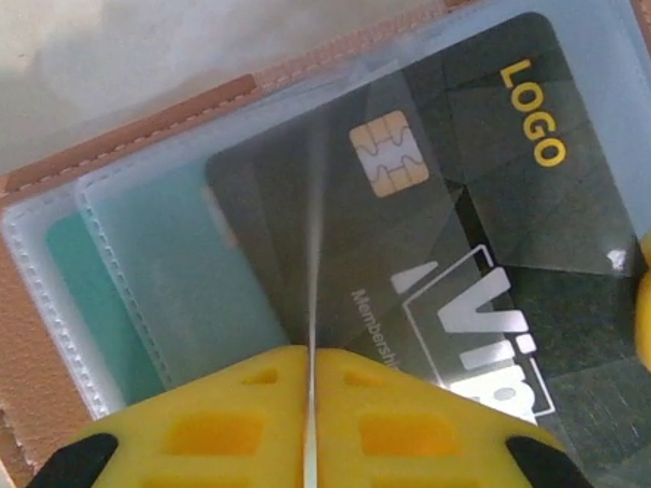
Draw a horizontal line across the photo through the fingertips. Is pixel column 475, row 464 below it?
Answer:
Yes
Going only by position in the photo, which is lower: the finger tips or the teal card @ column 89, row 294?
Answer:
The finger tips
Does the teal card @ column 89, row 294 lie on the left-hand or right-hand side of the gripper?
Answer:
Left!
